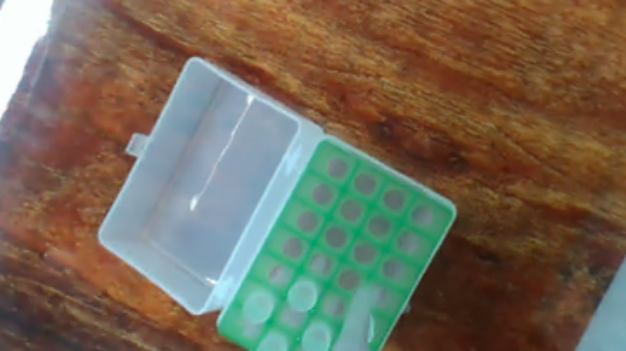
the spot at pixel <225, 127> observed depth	52.6 centimetres
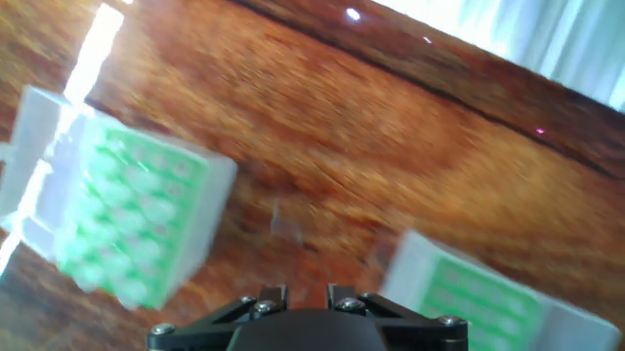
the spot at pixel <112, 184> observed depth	34.8 centimetres
